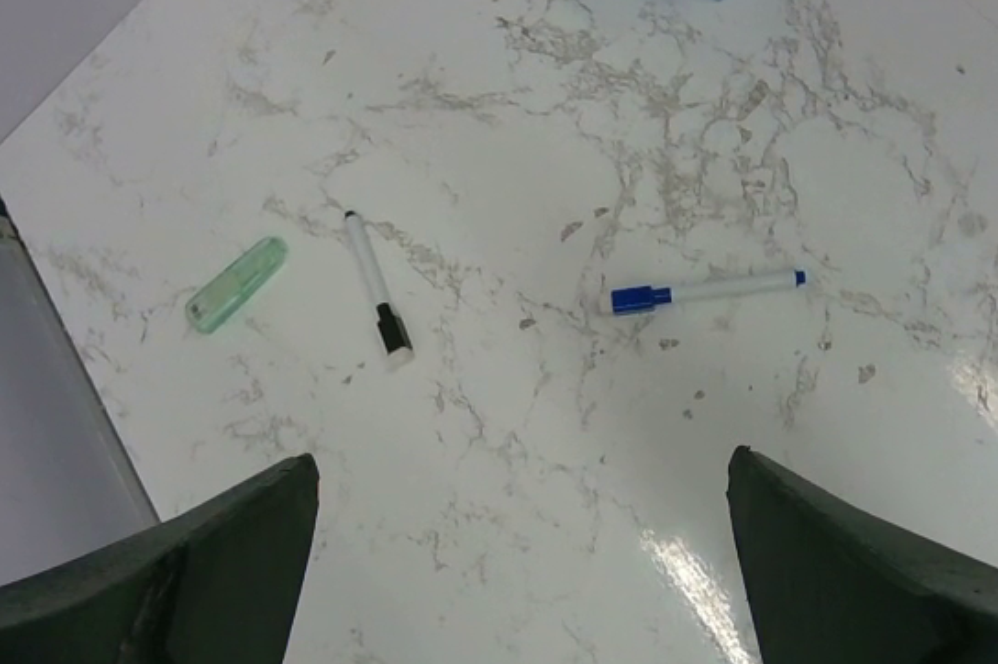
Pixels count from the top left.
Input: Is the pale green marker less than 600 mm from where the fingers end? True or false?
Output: true
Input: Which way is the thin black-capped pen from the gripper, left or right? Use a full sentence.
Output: In this image, the thin black-capped pen sits on the gripper's left.
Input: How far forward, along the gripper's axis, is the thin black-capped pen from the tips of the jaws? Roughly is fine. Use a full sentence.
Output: Moving straight along its axis, the tool tip reaches the level of the thin black-capped pen after 265 mm.
